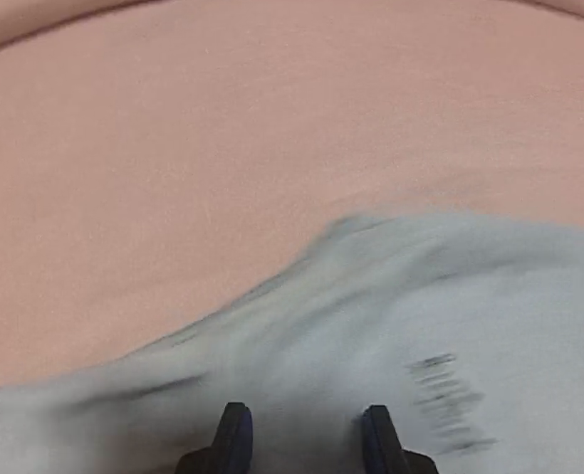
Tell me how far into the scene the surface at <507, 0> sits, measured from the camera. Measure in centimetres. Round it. Approx. 41 cm.
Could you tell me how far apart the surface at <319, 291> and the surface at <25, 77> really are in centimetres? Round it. Approx. 28 cm.
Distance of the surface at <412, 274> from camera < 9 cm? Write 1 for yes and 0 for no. 0
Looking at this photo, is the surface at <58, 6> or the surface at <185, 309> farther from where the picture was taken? The surface at <58, 6>.
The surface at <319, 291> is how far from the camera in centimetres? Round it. Approx. 14 cm.
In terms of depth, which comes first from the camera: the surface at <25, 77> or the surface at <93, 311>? The surface at <93, 311>.
